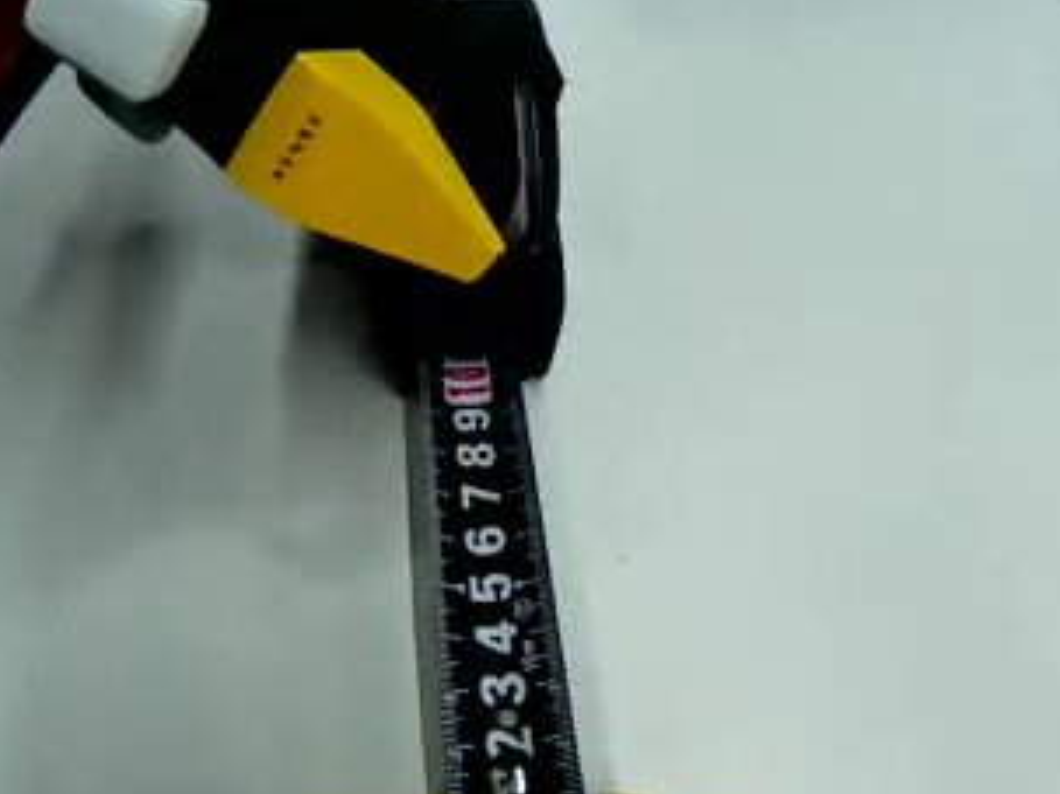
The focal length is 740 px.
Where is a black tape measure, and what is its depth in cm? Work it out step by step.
Pixel: (495, 673)
Edges: (420, 621), (555, 601)
Apparent size = √((555 − 420)² + (621 − 601)²) = 136 px
Actual size ≈ 2.5 cm
Depth = focal length × actual size / apparent size = 740 × 2.5 / 136 = 13.6 cm
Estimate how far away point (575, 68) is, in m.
0.263
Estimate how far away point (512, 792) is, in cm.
11.5
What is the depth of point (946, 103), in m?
0.261
